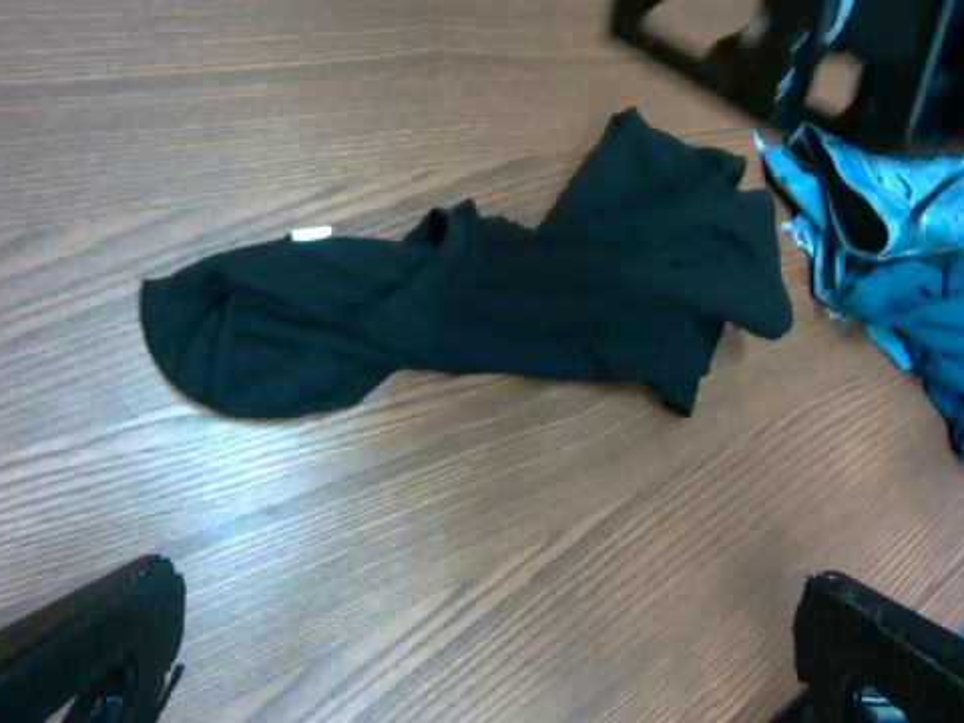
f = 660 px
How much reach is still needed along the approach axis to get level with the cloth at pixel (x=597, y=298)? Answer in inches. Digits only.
15.2

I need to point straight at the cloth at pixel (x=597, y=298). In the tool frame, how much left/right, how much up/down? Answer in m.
0.076 to the right, 0.099 down

